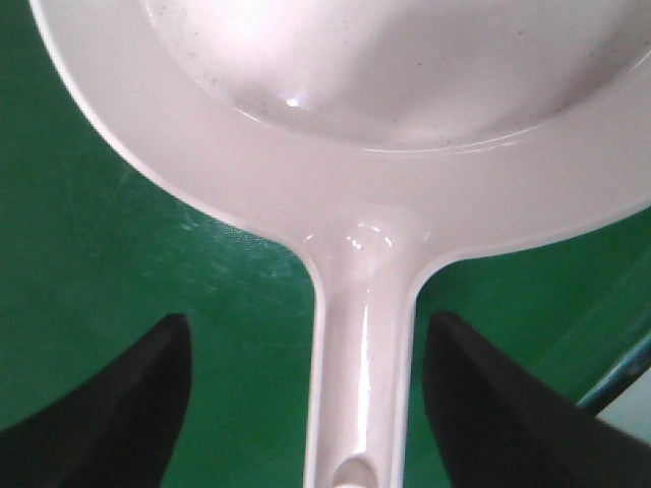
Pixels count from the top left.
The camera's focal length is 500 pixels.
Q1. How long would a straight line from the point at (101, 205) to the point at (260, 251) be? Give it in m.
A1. 0.079 m

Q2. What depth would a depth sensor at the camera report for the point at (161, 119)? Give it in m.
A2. 0.170 m

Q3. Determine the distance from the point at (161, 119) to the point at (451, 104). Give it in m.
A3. 0.103 m

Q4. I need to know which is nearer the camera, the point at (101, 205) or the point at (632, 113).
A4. the point at (632, 113)

